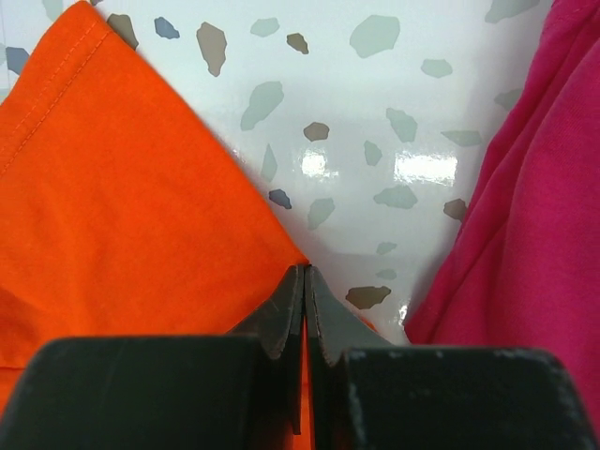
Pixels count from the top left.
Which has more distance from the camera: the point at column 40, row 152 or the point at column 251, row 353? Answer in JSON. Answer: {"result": "point at column 40, row 152"}
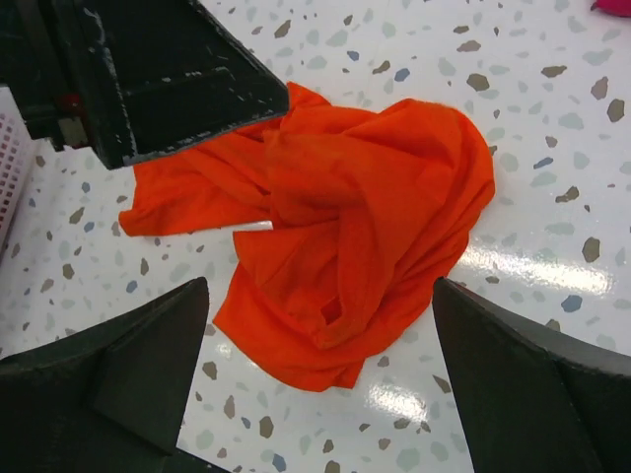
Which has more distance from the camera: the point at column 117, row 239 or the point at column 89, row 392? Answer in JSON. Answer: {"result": "point at column 117, row 239"}
